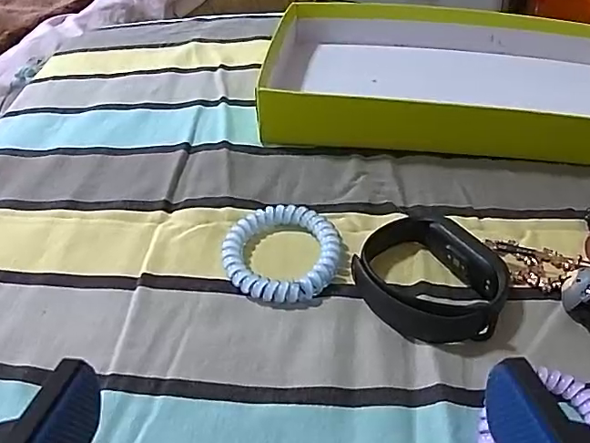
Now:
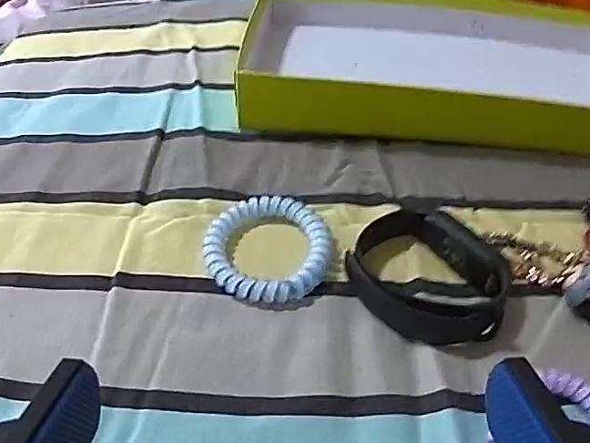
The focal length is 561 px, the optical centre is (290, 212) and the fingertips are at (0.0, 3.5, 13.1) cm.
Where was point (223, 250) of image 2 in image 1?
[240, 254]
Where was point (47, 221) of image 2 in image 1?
[79, 227]
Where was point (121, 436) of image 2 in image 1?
[138, 419]
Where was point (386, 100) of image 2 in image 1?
[400, 115]
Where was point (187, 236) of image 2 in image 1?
[208, 241]
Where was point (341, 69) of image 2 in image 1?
[360, 86]
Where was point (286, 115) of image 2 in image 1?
[305, 129]
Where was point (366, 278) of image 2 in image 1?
[370, 281]
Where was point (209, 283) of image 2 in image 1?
[226, 284]
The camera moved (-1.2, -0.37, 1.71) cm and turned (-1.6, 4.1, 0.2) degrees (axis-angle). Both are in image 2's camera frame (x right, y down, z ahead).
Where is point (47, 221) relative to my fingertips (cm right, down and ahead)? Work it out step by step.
Same point in image 1: (79, 227)
Lens distortion: too large to triangulate
Depth ≈ 24.2 cm
Right of the camera ≈ -11.2 cm
Down from the camera ≈ 0.4 cm
From the fingertips = (right, down, depth) - fingertips = (-11.2, 0.4, 24.2) - (0.0, 3.5, 13.1) = (-11.2, -3.1, 11.1) cm
Between the fingers? no
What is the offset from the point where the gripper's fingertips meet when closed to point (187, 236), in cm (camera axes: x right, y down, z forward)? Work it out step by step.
Same point in image 1: (208, 241)
Lens distortion: small
Without the rotation = (208, 241) rotated by (1.6, -4.1, -0.2) degrees = (167, 226)
Parallax in x = 167 - 187 = -20 px
Pixels from centre = 167 - 290 = -123 px
Depth = (focal length · move right - pixels from centre · move ahead) / parallax = (561 · (-1.2) - (-123) · 1.71) / (-20) = (-673.2 - (-210.33)) / (-20) = -462.87 / (-20) = 23.1 cm
Right of the camera = (x - centre x) · depth / focal length = (187 - 290) · 23.1 / 561 = -4.2 cm
Down from the camera = (y - centre y) · depth / focal length = (236 - 212) · 23.1 / 561 = 1.0 cm
From the fingertips = (right, down, depth) - fingertips = (-4.2, 1.0, 23.1) - (0.0, 3.5, 13.1) = (-4.2, -2.5, 10.0) cm
Between the fingers? no
